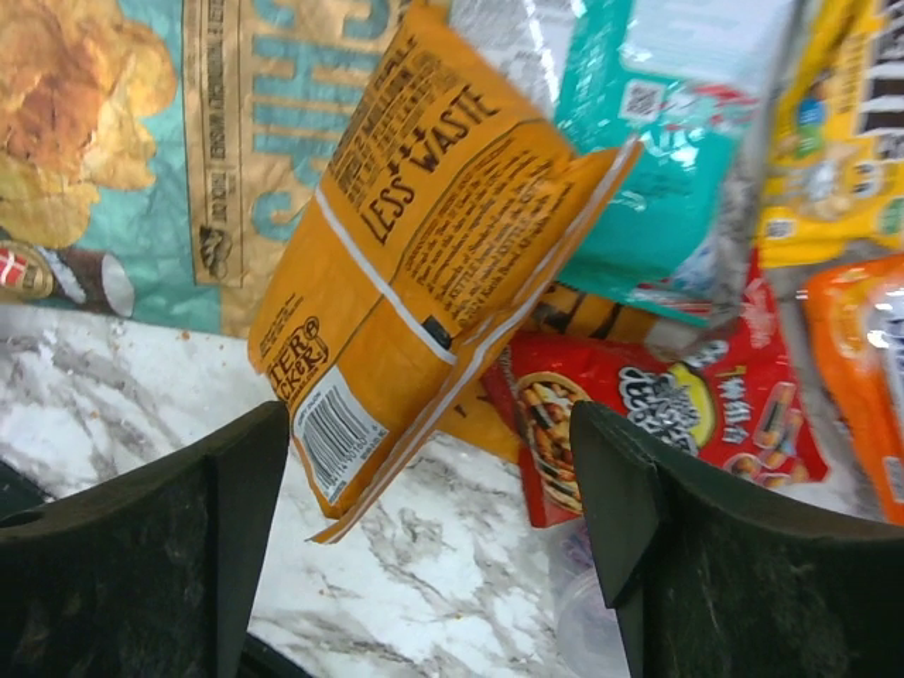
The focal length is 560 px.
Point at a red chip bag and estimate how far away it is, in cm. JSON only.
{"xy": [723, 403], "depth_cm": 20.5}
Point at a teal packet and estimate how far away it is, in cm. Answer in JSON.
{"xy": [675, 74], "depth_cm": 19.3}
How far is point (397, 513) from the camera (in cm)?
29.3
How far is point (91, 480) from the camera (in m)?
0.305
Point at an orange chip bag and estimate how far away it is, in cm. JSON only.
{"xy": [454, 204], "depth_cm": 17.2}
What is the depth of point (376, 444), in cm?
18.9
